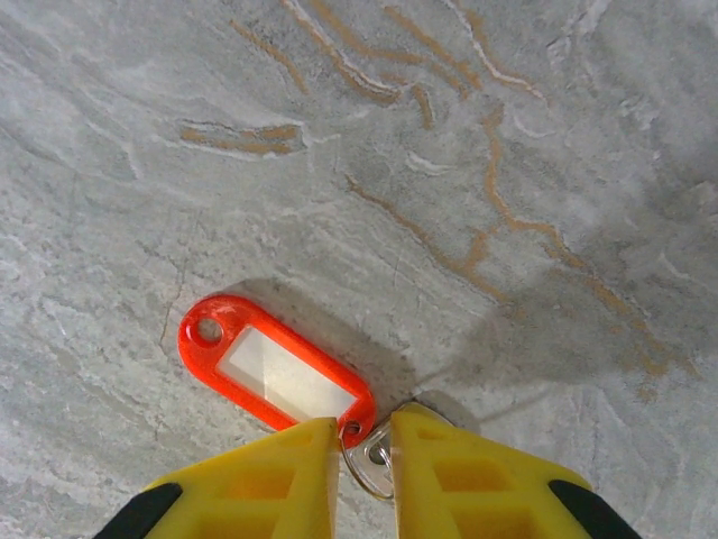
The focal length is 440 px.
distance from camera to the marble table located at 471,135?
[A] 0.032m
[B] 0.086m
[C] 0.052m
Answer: B
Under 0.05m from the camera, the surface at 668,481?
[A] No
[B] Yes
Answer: A
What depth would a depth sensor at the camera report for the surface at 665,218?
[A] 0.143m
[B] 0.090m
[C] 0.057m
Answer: B
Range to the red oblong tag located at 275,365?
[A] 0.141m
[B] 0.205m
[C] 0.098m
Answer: C
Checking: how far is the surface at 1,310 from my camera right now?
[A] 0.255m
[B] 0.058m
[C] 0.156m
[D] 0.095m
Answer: D
